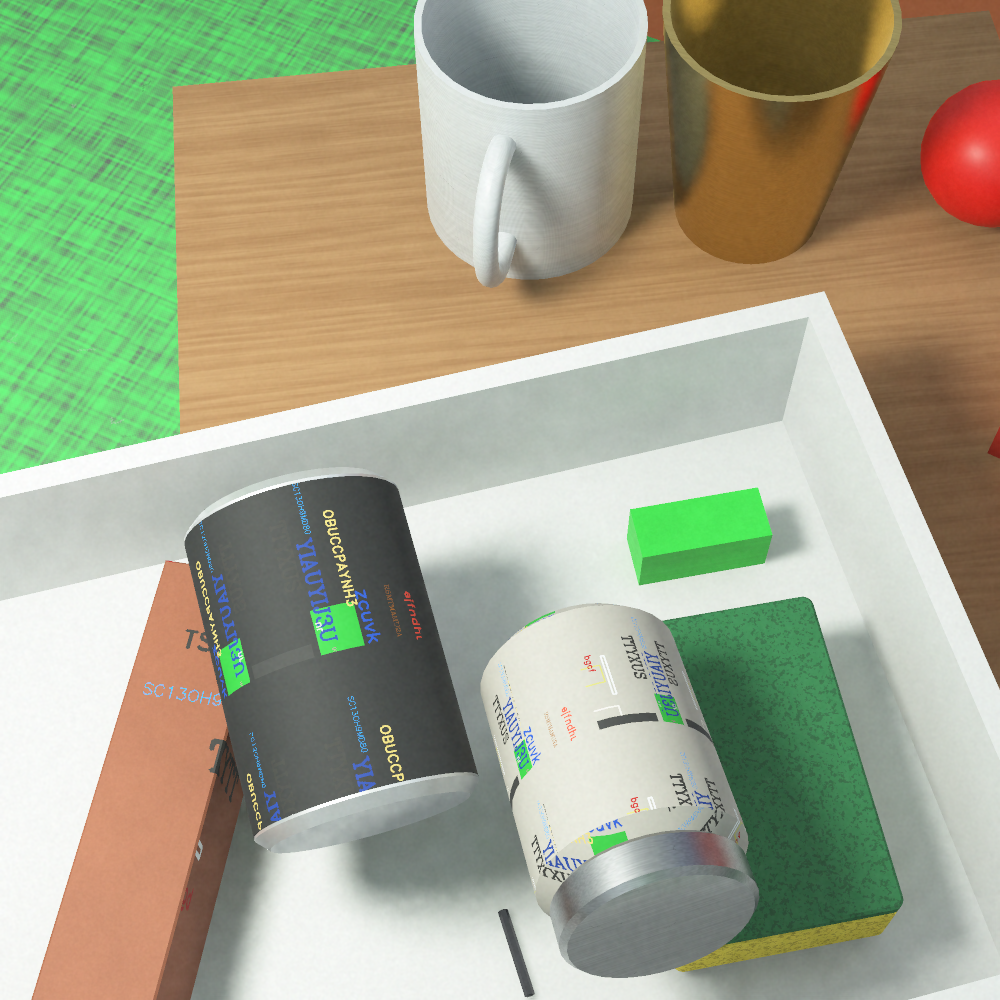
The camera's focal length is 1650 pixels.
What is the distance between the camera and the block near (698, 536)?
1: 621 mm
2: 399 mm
1: 621 mm
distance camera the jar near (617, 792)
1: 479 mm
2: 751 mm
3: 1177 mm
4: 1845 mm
1: 479 mm
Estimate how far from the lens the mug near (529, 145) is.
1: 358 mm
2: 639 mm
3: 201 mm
2: 639 mm
